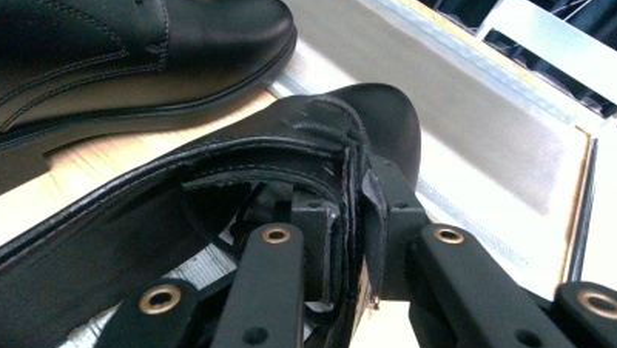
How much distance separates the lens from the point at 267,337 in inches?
1.97

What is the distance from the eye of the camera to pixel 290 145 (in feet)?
0.33

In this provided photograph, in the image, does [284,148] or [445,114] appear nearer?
[284,148]

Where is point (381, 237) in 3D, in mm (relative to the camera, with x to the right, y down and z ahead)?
(18, 16, 82)

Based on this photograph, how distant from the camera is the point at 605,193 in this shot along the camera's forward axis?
320 millimetres

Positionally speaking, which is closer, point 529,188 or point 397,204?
point 397,204

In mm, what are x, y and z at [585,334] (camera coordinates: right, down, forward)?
(44, 26, 54)

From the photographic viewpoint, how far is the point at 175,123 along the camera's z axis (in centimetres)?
21.4

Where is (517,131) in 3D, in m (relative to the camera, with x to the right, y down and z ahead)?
(0.213, -0.043, 0.338)

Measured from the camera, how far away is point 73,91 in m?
0.16

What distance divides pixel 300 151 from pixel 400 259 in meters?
0.04

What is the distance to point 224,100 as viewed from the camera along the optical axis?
228 mm

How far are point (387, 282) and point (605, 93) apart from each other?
1.63 meters

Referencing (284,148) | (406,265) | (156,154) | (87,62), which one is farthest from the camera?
(156,154)

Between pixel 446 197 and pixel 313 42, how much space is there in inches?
7.65

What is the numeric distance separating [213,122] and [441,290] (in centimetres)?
20.5

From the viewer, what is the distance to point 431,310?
2.79 inches

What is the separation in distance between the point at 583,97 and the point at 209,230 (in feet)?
7.15

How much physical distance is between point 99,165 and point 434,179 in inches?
9.11

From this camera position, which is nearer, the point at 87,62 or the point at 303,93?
the point at 87,62

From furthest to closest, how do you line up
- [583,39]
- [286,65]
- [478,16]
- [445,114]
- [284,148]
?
[478,16], [583,39], [445,114], [286,65], [284,148]

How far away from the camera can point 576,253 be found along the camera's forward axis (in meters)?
0.25

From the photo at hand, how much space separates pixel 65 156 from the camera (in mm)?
190
